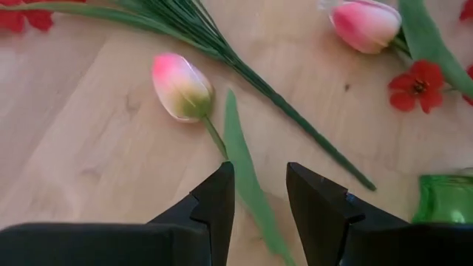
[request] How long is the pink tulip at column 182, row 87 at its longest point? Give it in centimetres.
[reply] 4.6
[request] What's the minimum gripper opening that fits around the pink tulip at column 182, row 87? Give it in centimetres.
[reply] 3.0
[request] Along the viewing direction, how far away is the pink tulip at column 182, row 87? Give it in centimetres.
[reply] 14.1
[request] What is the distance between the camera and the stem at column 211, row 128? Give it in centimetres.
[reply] 15.9
